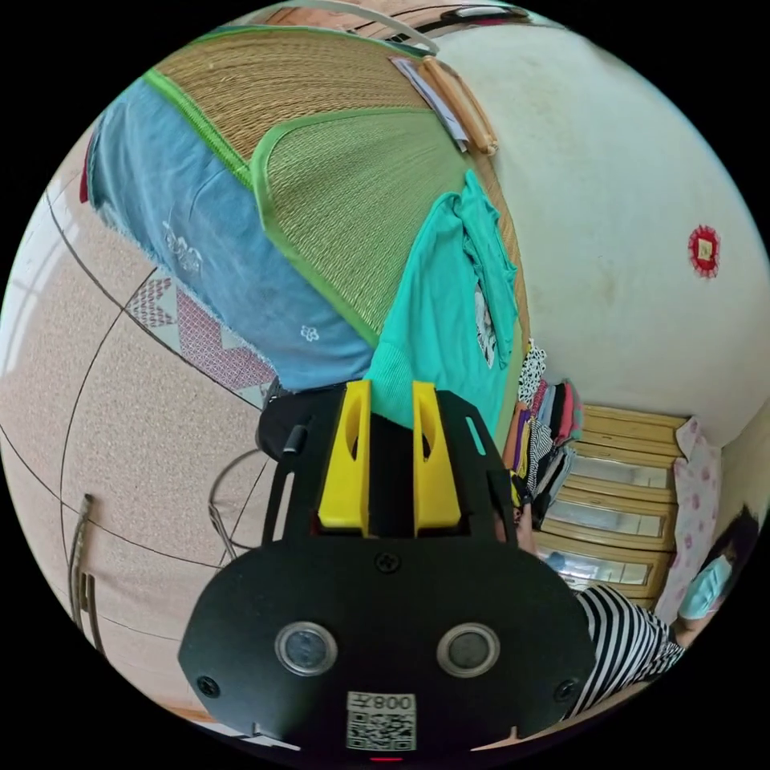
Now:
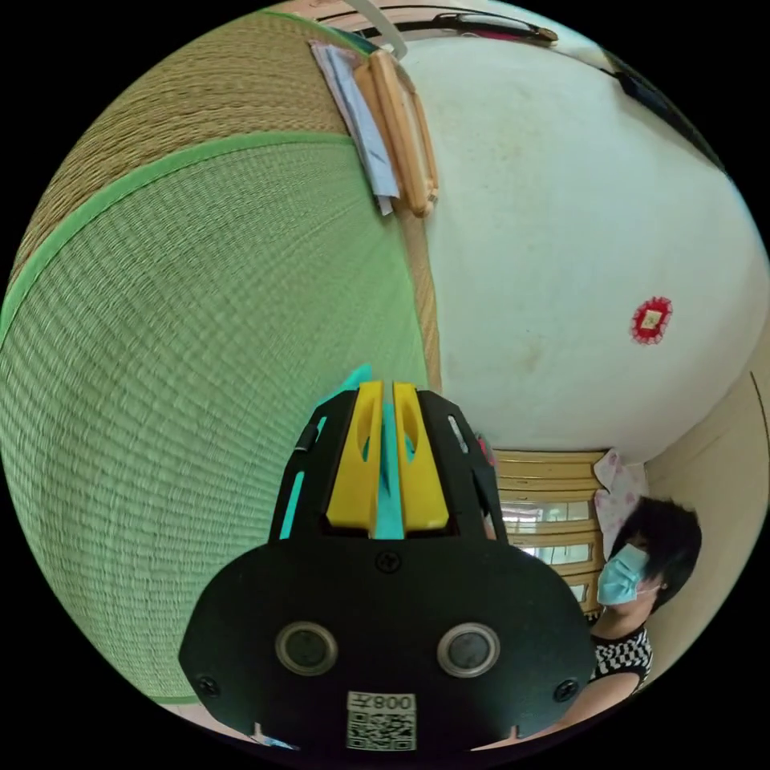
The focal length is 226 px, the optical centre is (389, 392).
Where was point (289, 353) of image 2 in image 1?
[410, 181]
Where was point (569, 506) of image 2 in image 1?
[649, 471]
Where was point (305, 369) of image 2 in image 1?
[416, 191]
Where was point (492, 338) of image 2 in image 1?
[568, 268]
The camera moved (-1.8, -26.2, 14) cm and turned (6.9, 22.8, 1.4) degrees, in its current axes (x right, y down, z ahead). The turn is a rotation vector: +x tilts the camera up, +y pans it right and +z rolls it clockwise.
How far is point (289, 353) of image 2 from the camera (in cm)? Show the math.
In image 1: (410, 181)
Lens distortion: too large to triangulate
Depth by eye ≈ 13.8 cm
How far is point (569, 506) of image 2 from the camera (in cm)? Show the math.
In image 1: (649, 471)
Lens distortion: too large to triangulate
Depth by eye ≈ 141.4 cm
